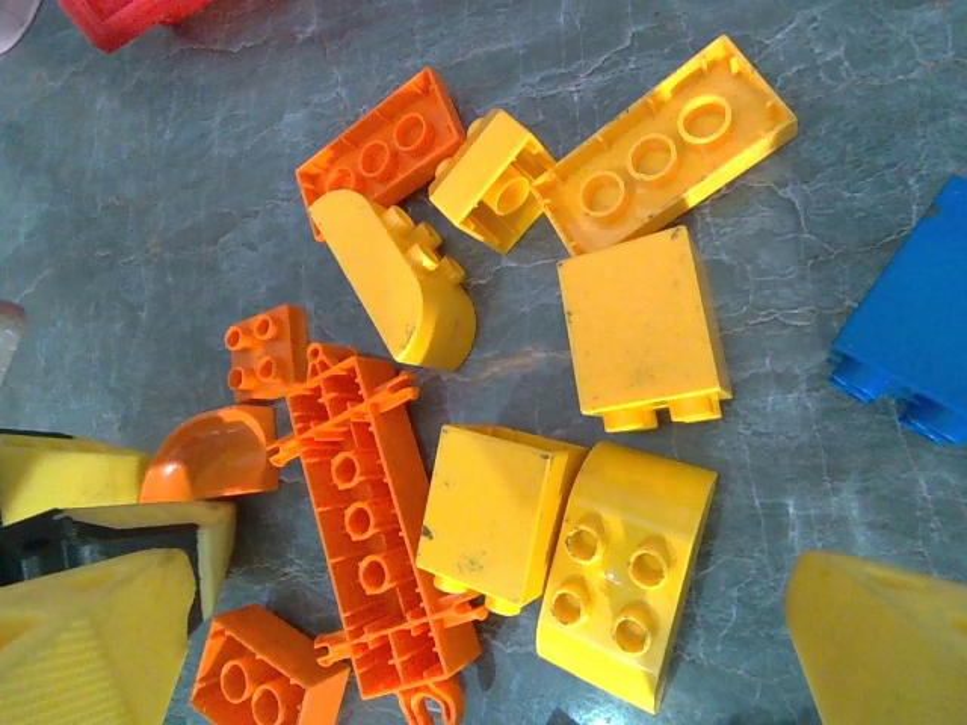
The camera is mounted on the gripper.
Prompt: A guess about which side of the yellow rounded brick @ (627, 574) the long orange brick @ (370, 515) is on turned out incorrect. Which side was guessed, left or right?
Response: right

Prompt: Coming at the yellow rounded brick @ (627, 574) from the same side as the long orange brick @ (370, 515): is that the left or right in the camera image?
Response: left

